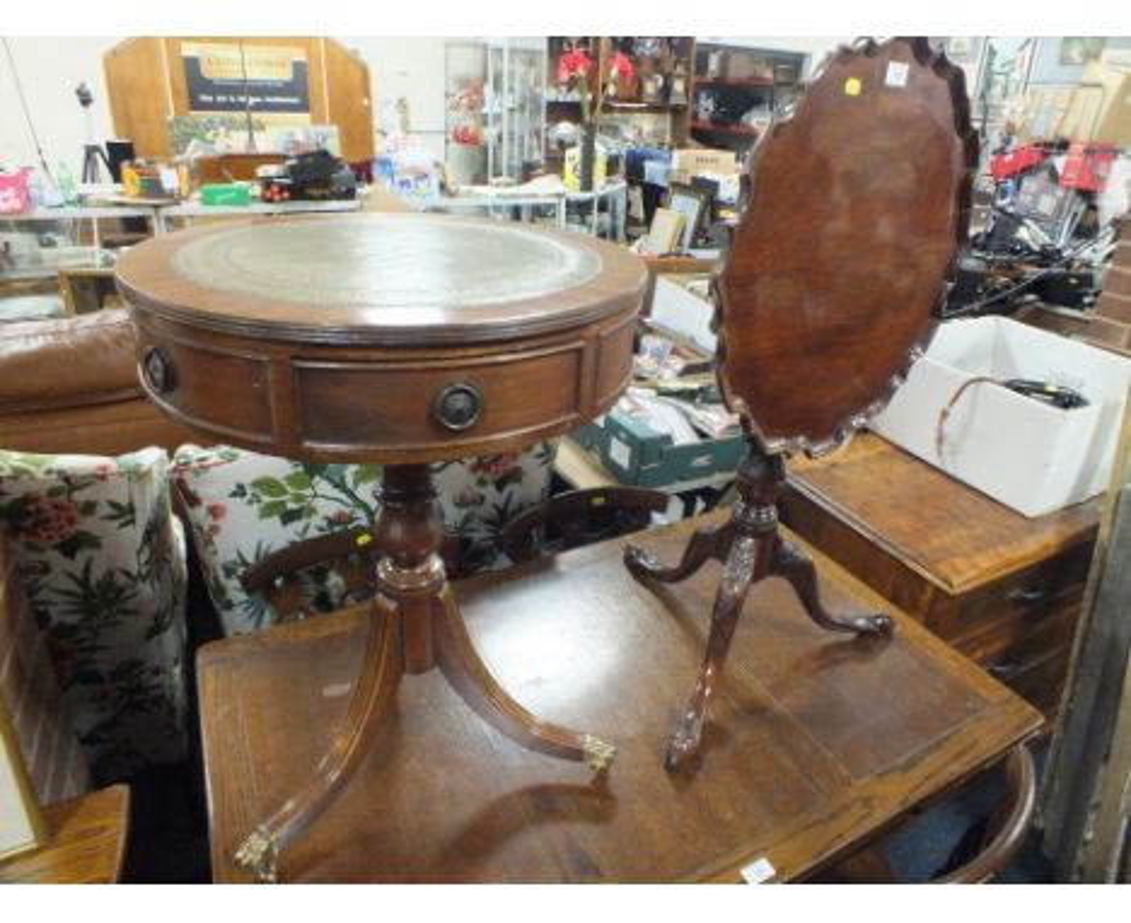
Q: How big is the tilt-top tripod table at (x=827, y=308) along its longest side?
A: around 0.88 m
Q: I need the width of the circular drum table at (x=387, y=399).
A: Best guess: 0.49 m.
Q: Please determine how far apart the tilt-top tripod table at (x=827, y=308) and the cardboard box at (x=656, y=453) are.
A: They're about 0.58 m apart.
